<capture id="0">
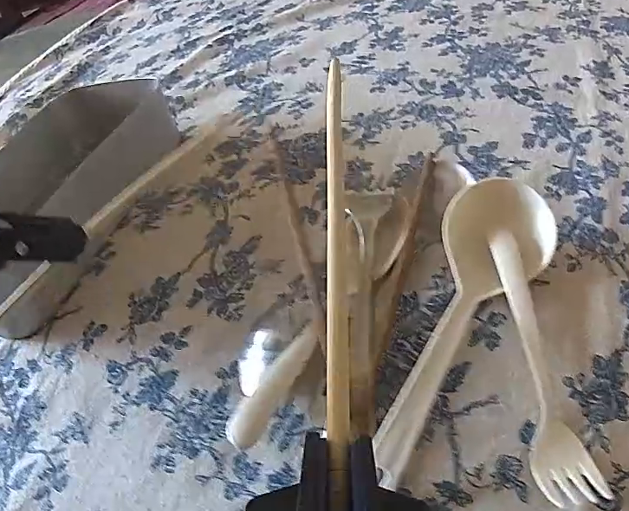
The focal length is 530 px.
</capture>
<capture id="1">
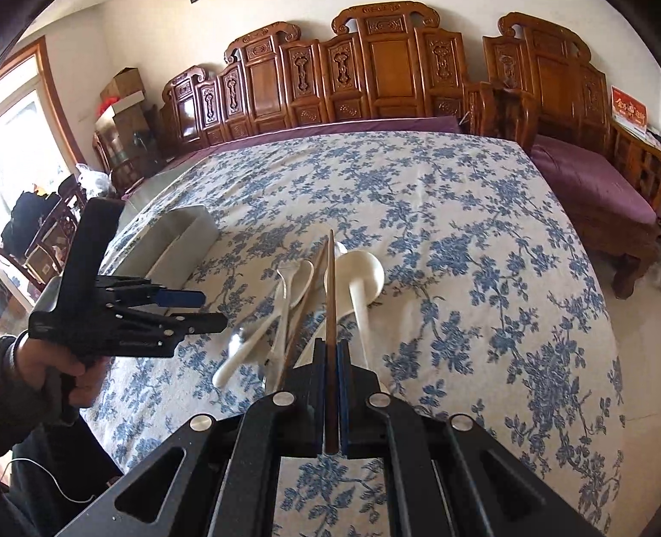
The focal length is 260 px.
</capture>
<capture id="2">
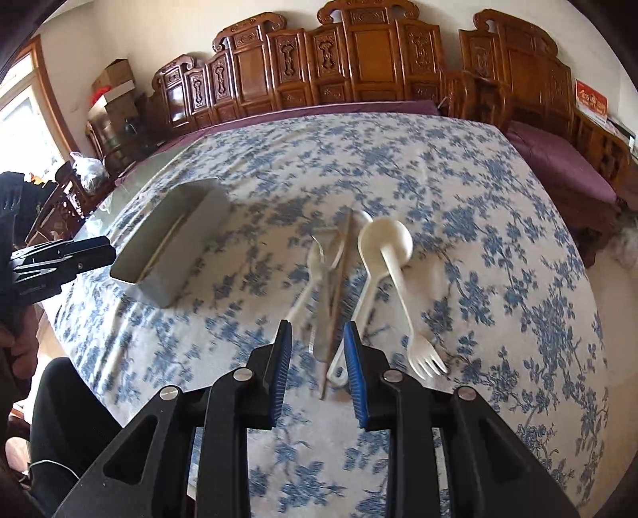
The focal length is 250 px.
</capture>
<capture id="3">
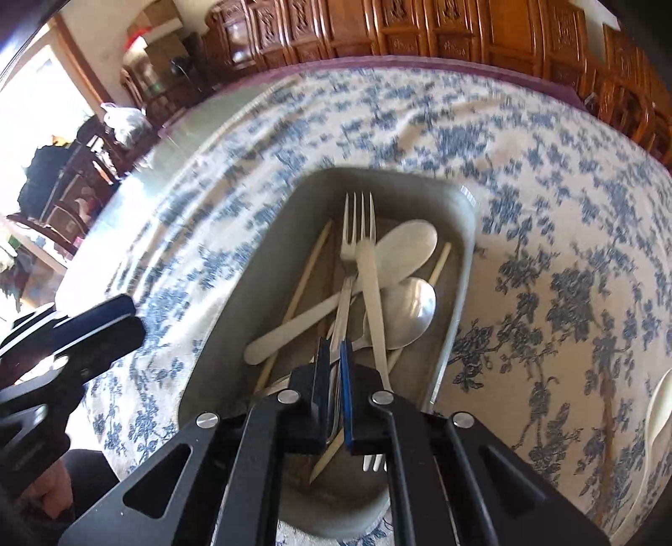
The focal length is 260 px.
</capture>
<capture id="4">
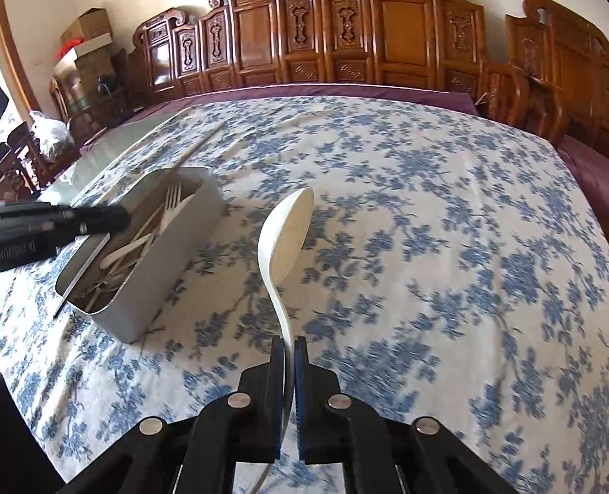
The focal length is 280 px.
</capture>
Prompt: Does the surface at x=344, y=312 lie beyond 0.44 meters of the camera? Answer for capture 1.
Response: nope

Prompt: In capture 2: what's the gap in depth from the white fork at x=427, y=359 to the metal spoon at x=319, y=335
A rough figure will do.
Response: about 0.03 meters

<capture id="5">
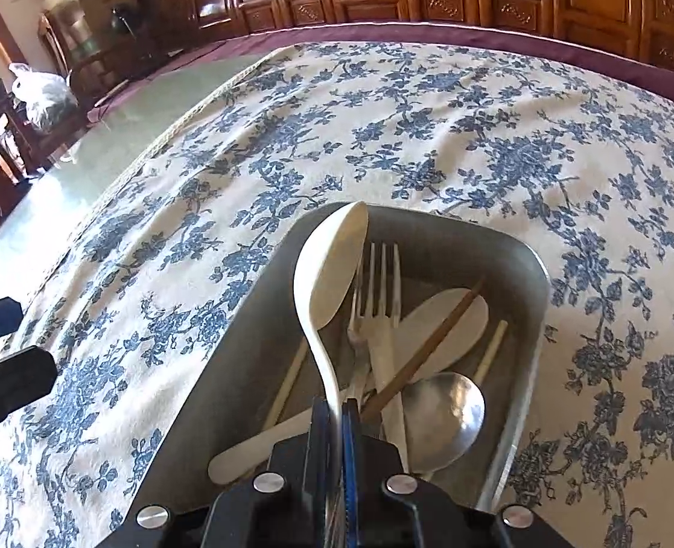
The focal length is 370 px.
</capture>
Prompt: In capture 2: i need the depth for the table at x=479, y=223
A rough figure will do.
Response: about 0.26 meters

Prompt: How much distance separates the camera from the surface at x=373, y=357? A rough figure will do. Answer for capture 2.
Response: about 0.09 meters

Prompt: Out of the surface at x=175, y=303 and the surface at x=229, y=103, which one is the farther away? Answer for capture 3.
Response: the surface at x=229, y=103

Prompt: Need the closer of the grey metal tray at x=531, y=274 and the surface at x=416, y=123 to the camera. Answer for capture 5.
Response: the grey metal tray at x=531, y=274

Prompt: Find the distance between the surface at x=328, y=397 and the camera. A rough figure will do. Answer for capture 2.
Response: about 0.18 meters

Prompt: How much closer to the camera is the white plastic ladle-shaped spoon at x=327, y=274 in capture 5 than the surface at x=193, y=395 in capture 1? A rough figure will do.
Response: 0.07 meters

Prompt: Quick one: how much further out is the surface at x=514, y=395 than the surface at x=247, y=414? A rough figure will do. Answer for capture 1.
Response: about 0.08 meters

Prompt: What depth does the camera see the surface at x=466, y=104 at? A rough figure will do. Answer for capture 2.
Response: about 0.50 meters

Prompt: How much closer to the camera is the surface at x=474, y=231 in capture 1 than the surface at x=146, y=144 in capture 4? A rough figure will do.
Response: 0.29 meters

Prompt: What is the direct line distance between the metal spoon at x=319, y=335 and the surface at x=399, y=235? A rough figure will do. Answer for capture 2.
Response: about 0.13 meters

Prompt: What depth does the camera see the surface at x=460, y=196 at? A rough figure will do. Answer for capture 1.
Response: about 0.35 meters

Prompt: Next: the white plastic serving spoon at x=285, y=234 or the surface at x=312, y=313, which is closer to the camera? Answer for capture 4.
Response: the white plastic serving spoon at x=285, y=234

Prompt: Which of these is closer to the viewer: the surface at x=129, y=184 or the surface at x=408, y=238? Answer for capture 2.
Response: the surface at x=408, y=238

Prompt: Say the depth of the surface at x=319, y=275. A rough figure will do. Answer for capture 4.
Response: about 0.25 meters

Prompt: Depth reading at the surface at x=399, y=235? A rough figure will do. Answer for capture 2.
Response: about 0.24 meters

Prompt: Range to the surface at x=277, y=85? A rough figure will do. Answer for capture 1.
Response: about 1.19 meters

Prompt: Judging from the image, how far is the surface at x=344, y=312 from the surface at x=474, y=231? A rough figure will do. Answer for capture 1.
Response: about 0.19 meters

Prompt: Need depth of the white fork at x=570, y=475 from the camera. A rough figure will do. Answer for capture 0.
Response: about 0.17 meters

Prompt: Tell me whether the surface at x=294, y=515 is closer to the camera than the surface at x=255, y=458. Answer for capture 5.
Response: yep

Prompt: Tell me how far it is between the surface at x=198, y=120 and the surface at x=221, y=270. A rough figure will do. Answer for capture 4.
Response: about 0.52 meters

